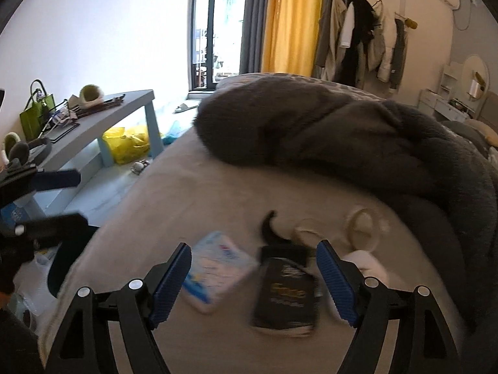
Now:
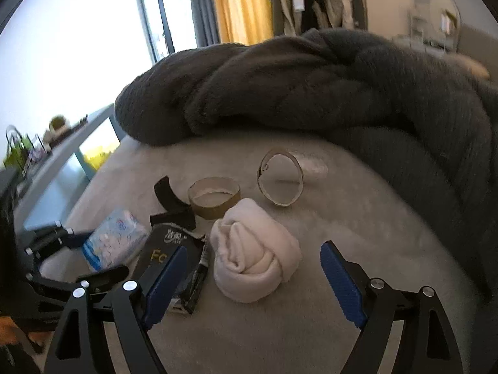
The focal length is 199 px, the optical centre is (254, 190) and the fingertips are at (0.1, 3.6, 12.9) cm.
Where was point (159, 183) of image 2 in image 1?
[267, 216]
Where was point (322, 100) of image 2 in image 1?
[390, 168]
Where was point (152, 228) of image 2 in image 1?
[265, 260]
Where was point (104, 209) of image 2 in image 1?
[180, 222]
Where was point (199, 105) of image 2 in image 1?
[301, 145]
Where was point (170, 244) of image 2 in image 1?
[288, 278]
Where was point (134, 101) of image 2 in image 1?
[232, 114]
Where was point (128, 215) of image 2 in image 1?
[230, 242]
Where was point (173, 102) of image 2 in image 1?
[268, 130]
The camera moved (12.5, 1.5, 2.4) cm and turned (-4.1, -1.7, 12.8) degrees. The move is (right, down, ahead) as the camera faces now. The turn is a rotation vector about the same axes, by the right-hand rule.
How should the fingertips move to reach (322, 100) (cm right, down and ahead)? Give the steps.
Same point in image 1: (390, 168)
Lens distortion: too large to triangulate
Estimated depth: about 23.0 cm
Right of the camera: about 8.9 cm
Down from the camera: about -11.7 cm
From the fingertips = (right, down, depth) - fingertips = (8.9, -11.7, 23.0) - (0.1, 3.6, 12.9) = (8.8, -15.3, 10.1) cm
Between the fingers? no
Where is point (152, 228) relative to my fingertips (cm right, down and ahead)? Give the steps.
Same point in image 1: (265, 260)
Lens distortion: too large to triangulate
Estimated depth: about 16.5 cm
Right of the camera: about -9.4 cm
Down from the camera: about 3.5 cm
From the fingertips = (right, down, depth) - fingertips = (-9.4, 3.5, 16.5) - (0.1, 3.6, 12.9) = (-9.5, -0.1, 3.6) cm
Between the fingers? no
